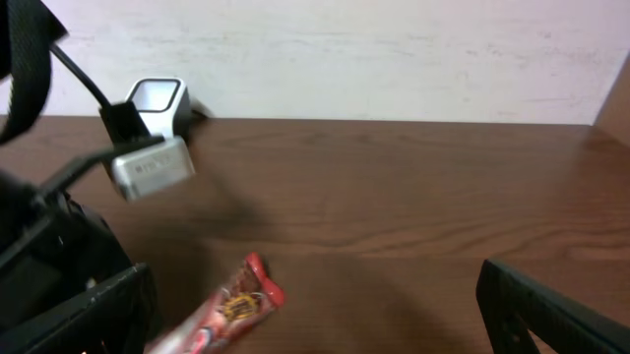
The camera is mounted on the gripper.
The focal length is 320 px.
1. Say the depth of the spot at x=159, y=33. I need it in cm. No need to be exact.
53 centimeters
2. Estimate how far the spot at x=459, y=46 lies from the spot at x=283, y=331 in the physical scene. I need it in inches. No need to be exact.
20 inches
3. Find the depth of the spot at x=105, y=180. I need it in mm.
430 millimeters
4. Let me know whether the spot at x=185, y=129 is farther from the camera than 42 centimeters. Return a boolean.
True
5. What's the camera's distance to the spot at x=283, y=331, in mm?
253 millimeters
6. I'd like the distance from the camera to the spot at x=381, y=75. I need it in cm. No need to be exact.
56 centimeters
